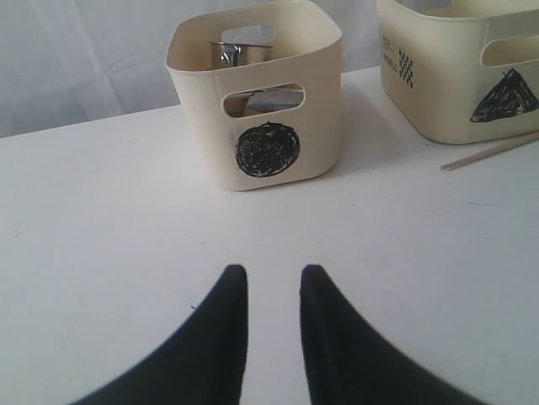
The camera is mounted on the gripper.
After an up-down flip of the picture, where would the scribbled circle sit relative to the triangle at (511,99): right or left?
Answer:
Left
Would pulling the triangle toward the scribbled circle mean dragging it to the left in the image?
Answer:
Yes
